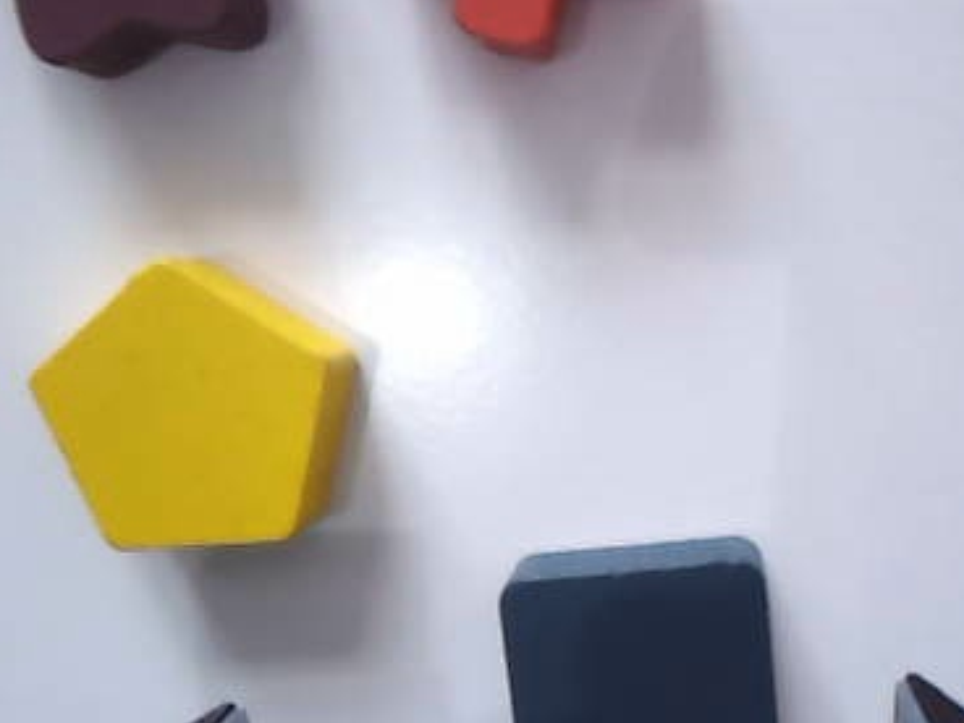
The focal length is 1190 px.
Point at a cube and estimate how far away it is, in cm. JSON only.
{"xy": [637, 645], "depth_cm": 13.4}
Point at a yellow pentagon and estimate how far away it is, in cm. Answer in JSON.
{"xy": [200, 399], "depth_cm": 13.1}
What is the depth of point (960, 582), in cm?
14.2
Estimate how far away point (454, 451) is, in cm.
14.2
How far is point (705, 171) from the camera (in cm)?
13.2
